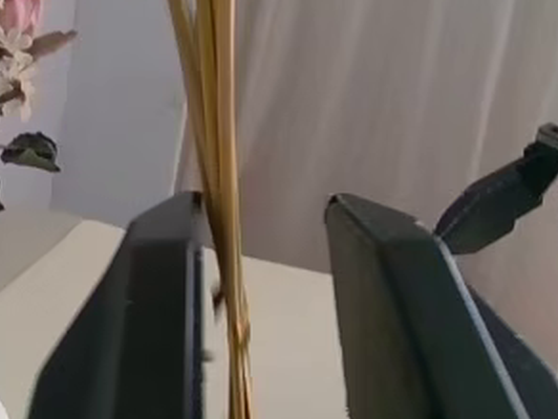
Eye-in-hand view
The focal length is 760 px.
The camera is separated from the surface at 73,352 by 2.7 inches.
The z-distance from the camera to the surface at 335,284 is 3.8 inches.
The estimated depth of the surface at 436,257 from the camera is 3.1 inches.
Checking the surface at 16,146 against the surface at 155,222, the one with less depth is the surface at 155,222.
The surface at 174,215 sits 3.4 inches from the camera.
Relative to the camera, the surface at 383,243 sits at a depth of 3.2 inches.
